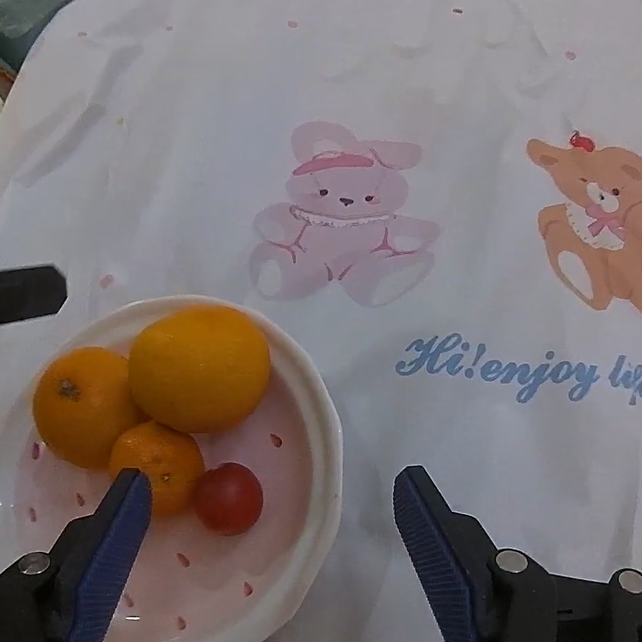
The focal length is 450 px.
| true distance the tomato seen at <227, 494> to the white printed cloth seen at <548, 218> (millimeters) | 221 |
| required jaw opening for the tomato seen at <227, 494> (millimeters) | 30 |
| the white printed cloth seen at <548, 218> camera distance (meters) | 0.204 |
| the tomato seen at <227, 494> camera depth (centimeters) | 18.2 |
